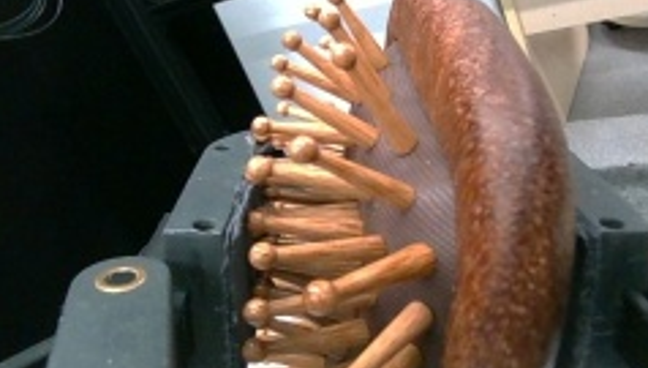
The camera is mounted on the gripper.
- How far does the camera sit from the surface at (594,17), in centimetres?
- 121.6 cm
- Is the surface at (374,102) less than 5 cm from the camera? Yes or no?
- no
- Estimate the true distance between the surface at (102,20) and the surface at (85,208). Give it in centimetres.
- 44.8 cm
